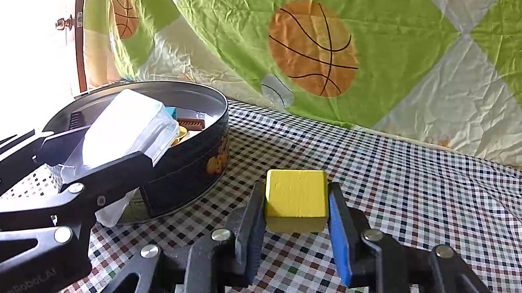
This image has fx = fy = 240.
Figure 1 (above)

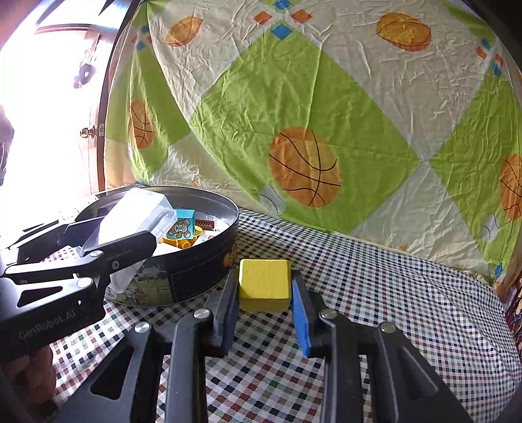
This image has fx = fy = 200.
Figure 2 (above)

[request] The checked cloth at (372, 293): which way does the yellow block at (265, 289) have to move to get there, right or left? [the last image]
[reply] right
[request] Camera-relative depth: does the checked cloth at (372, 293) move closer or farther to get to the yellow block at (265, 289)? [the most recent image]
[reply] closer
